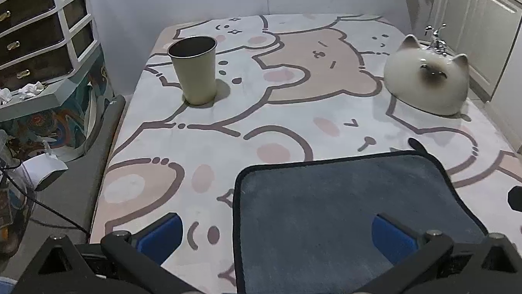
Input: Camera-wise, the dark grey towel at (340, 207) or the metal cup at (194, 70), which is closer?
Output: the dark grey towel
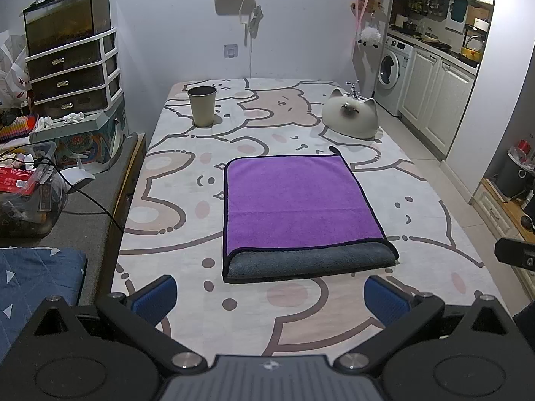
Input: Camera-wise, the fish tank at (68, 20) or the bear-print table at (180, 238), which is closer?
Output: the bear-print table
